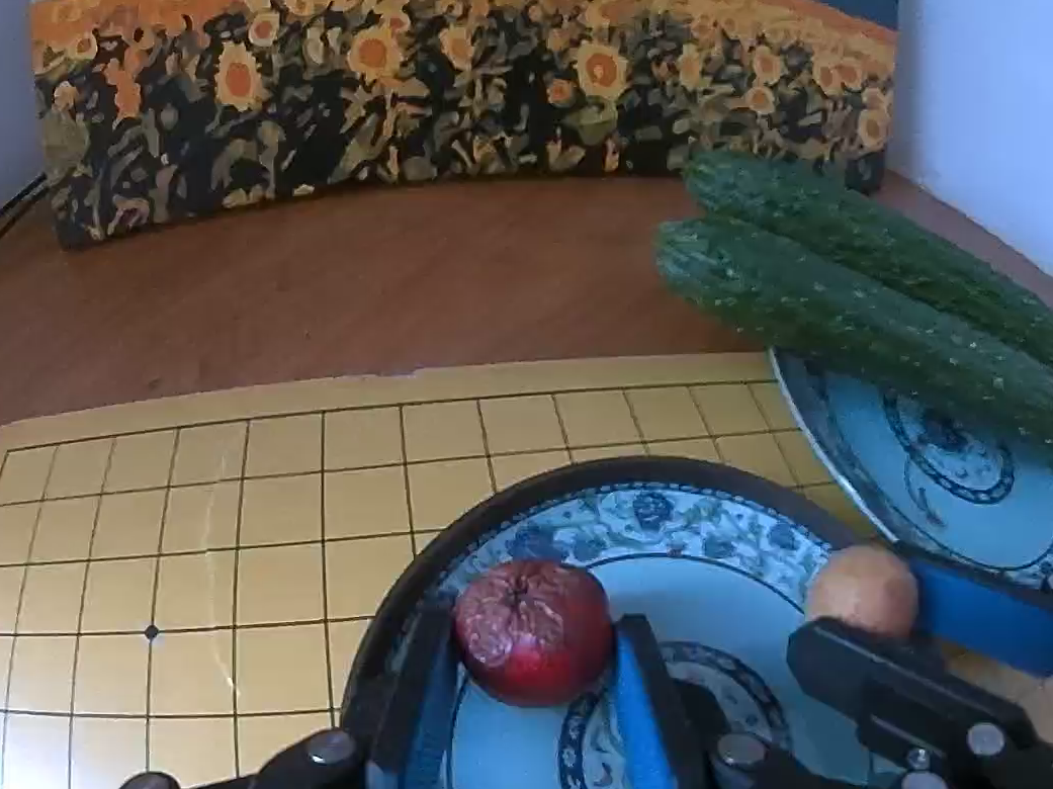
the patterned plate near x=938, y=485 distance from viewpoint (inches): 7
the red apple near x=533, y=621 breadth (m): 0.03
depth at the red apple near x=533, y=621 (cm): 11
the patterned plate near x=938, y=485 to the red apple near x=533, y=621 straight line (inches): 6
